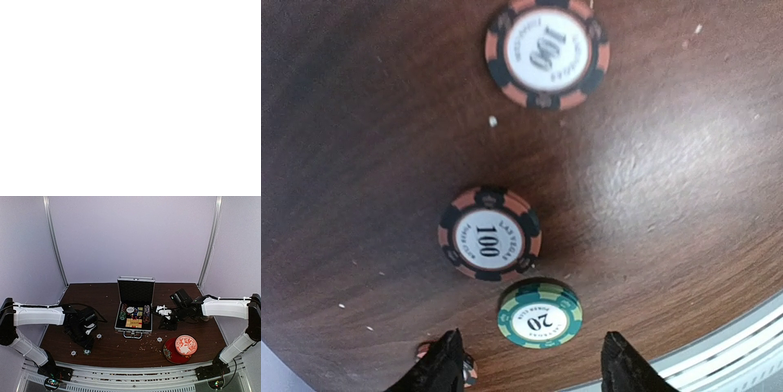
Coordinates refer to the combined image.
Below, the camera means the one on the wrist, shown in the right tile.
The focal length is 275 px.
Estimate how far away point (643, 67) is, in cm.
8.4
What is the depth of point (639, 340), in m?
0.14
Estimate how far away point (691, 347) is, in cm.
14.3
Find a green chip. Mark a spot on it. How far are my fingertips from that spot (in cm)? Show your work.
Where the fingertips would meet: pixel (532, 346), depth ≈ 9.3 cm
Green chip: pixel (540, 312), depth ≈ 11.8 cm
Forward = object depth - fingertip depth = 11.8 - 9.3 = 2.5 cm
Right of the fingertips ≈ 0.4 cm
Down from the fingertips ≈ -0.4 cm
Distance = √(forward² + right² + down²) = √(2.5² + 0.4² + (-0.4)²) = 2.6 cm
